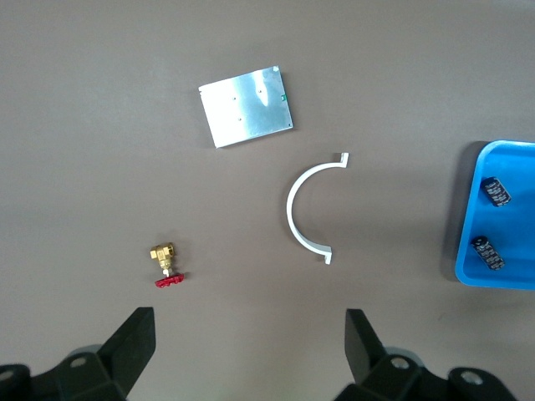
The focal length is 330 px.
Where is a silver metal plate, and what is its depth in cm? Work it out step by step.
Position in the image: (246, 106)
Endpoints: (207, 117), (286, 96)
Size in pixels = √((286 - 207)² + (117 - 96)²) = 82 px
Actual size ≈ 13.0 cm
Distance = focal length · actual size / size in pixels = 330 · 13.0 / 82 = 52.3 cm
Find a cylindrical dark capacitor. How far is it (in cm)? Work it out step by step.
Position in the image: (481, 246)
Endpoints: (476, 237), (499, 268)
Size in pixels = √((499 - 476)² + (268 - 237)²) = 39 px
Actual size ≈ 7.1 cm
Distance = focal length · actual size / size in pixels = 330 · 7.1 / 39 = 60.1 cm
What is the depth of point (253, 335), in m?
0.636
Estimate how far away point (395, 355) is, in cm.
10.7
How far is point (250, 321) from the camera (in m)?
0.630
